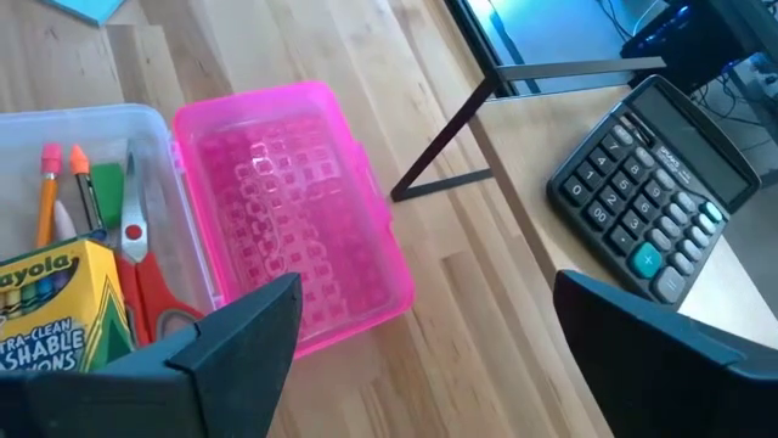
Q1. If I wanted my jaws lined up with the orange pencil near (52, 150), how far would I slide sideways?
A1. Left by 0.263 meters

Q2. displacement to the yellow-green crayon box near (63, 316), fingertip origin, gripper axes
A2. Left by 0.192 meters / down by 0.069 meters / forward by 0.085 meters

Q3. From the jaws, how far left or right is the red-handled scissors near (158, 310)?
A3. Left by 0.174 meters

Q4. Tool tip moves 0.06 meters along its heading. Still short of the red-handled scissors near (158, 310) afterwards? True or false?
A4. True

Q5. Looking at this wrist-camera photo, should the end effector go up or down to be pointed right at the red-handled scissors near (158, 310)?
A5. Down

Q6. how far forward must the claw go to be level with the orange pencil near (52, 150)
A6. Roughly 0.191 meters

